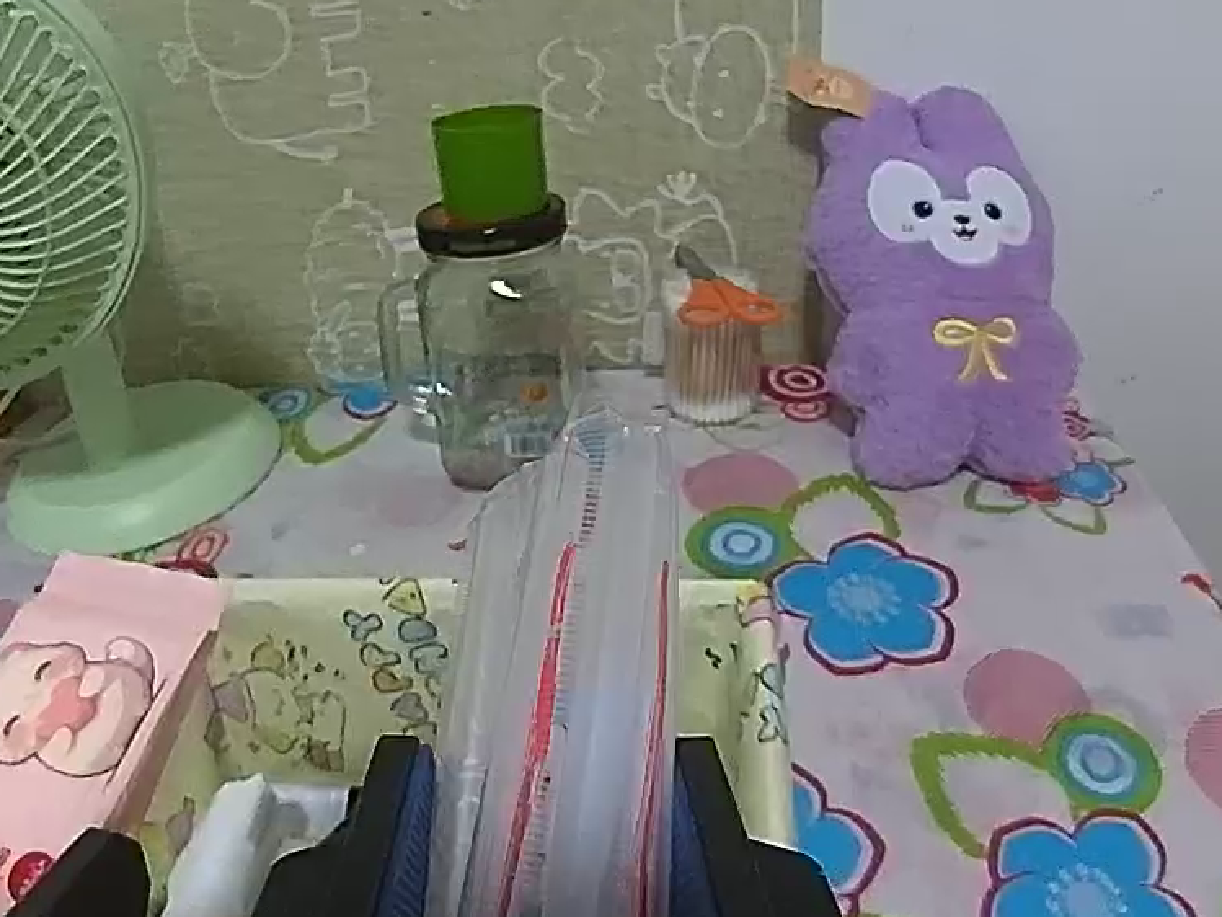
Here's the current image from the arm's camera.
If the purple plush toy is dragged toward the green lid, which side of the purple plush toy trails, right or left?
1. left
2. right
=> 2
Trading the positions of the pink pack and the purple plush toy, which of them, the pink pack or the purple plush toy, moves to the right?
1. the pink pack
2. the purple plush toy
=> 1
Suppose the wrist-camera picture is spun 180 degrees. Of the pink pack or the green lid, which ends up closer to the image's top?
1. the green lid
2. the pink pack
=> 2
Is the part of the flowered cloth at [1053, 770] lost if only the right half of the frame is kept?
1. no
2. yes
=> 1
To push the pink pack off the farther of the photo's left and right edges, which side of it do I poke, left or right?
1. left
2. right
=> 1
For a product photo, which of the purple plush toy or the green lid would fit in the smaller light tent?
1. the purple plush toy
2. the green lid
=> 2
